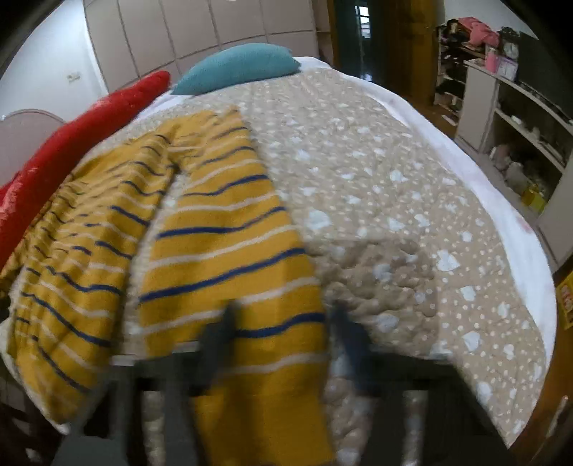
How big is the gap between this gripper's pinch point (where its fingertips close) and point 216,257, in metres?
0.052

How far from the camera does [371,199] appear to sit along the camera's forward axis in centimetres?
14.6

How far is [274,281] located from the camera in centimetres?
11.4

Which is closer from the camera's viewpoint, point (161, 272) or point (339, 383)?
point (339, 383)

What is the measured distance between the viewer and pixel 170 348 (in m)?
0.101

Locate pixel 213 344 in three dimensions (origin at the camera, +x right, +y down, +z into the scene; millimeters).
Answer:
(-26, 38, 75)

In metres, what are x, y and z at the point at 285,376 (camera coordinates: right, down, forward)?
(0.001, 0.058, 0.085)

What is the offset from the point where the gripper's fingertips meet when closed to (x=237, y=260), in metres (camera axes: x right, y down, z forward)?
(-0.028, -0.027, 0.000)

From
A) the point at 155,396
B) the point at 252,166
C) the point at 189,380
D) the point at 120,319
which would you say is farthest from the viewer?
the point at 252,166

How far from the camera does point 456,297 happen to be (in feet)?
0.298

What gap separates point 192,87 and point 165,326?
693 mm

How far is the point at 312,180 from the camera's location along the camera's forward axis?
0.169m

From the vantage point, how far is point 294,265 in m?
0.117

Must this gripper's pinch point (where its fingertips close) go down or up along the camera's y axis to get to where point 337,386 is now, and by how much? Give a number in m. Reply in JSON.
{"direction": "down", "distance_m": 0.026}

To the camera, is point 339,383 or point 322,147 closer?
point 339,383

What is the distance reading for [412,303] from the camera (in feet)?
0.314

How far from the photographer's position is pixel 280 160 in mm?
196

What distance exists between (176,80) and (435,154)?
2.253 metres

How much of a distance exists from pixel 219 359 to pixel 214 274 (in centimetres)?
6.5

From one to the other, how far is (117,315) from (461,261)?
0.230 meters

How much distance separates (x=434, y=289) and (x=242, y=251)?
115 mm

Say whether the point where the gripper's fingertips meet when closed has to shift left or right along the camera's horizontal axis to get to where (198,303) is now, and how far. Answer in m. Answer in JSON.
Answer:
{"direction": "left", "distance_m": 0.049}

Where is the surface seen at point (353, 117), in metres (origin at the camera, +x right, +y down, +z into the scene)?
(0.094, -0.169, 0.246)

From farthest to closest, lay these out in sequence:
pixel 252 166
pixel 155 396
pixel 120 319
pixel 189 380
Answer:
pixel 252 166
pixel 120 319
pixel 155 396
pixel 189 380

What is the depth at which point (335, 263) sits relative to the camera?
11.9 centimetres

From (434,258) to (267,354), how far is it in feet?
0.353

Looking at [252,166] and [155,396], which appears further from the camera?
[252,166]
